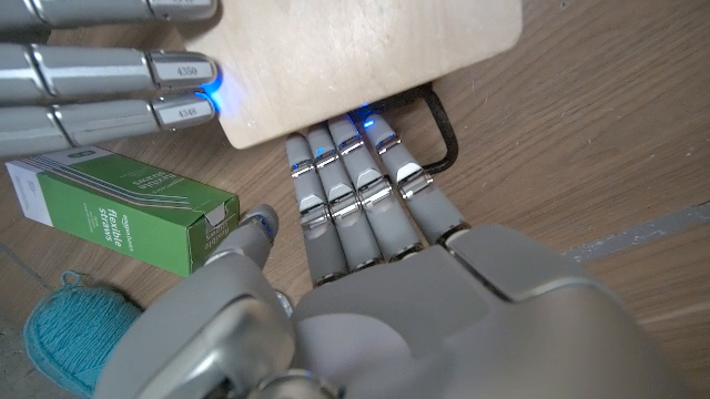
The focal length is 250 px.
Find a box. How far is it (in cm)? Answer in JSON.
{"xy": [117, 201], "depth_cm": 23.7}
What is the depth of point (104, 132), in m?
0.115
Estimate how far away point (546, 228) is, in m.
0.236
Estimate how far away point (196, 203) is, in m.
0.262
